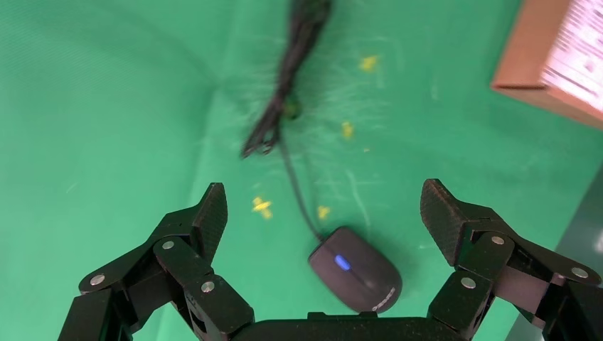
the surface at x=101, y=40 depth from viewpoint = 0.21 m.
the mouse at x=356, y=270 camera range = 0.29 m.
camera-to-surface at x=237, y=271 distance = 0.28 m.
the surface at x=330, y=94 observed depth = 0.26 m.
the surface at x=6, y=206-the surface at x=460, y=50 closer to camera = The surface at x=6, y=206.
